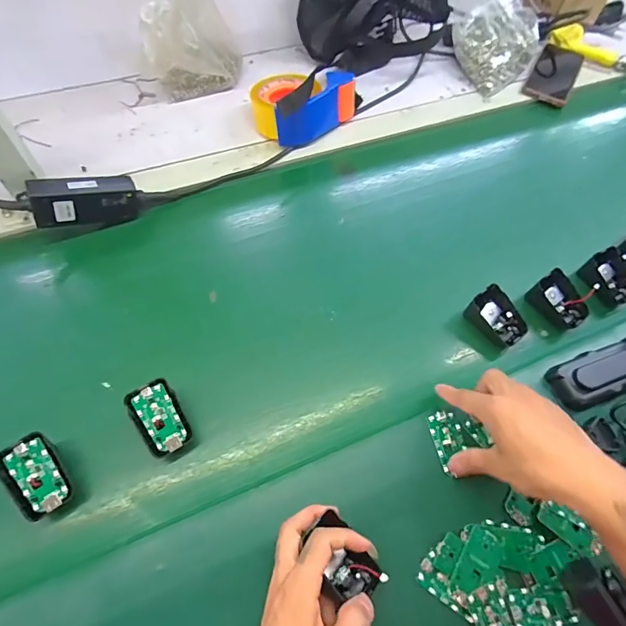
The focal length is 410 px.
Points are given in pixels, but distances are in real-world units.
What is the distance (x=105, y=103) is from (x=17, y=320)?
14.87 inches

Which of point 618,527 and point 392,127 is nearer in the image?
point 618,527

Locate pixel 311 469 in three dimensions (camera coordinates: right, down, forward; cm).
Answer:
(-0.1, 15.7, 40.9)

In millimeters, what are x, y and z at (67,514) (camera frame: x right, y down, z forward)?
(-223, 182, 369)

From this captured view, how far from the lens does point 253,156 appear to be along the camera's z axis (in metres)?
0.604

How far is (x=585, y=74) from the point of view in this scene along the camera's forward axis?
2.521 ft

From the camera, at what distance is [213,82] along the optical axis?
671mm

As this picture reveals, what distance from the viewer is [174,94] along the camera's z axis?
66.2cm

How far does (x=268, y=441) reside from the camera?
0.413 meters

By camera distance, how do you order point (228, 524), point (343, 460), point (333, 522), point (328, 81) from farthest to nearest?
point (328, 81)
point (343, 460)
point (228, 524)
point (333, 522)

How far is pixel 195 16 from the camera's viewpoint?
0.601 meters

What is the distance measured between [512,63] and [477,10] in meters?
0.112

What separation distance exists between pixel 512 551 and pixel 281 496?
8.58 inches

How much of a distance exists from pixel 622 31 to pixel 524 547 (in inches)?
40.20

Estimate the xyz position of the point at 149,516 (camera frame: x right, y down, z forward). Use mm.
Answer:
(-152, 188, 377)

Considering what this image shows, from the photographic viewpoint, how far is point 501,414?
34.0 centimetres

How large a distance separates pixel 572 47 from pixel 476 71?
24.7cm

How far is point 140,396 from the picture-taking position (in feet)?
1.299

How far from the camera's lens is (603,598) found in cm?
30.1

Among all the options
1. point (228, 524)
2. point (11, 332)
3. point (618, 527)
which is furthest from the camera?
point (11, 332)

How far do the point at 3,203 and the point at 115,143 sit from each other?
8.37 inches

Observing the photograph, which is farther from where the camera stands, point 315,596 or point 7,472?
point 7,472
